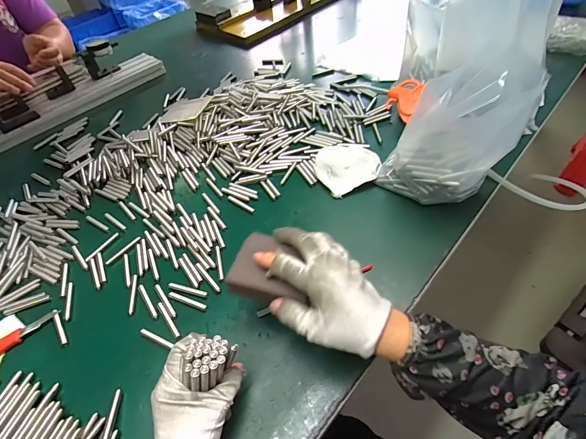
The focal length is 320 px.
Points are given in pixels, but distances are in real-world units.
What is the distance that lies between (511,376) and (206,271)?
355mm

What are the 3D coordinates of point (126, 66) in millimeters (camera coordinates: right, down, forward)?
(-454, -418, 870)

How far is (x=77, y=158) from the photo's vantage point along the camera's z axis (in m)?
0.648

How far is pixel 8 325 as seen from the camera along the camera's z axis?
16.64 inches

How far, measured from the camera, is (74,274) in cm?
46.7

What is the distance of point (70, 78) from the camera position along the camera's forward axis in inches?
32.47

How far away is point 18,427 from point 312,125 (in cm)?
61.3

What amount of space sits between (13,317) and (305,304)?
0.415m

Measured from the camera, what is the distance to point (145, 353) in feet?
1.251

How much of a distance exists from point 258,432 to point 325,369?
8.9cm

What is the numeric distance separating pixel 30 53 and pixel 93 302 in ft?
2.532

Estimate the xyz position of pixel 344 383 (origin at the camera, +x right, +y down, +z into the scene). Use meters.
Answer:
(0.054, 0.172, 0.334)

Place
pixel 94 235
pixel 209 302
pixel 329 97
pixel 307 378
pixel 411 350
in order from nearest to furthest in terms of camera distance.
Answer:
1. pixel 411 350
2. pixel 307 378
3. pixel 209 302
4. pixel 94 235
5. pixel 329 97

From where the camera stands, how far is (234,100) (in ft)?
2.251

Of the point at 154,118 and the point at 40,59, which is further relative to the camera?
the point at 40,59

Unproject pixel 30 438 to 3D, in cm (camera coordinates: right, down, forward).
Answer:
(-26.9, 22.4, 32.7)

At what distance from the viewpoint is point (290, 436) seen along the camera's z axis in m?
0.311

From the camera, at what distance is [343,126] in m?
0.632

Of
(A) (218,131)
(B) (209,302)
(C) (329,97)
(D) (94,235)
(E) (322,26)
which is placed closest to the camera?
(B) (209,302)

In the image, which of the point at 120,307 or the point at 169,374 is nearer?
the point at 169,374

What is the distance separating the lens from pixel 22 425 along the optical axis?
1.102 feet

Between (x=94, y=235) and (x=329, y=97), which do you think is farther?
(x=329, y=97)

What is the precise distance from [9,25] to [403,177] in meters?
1.267
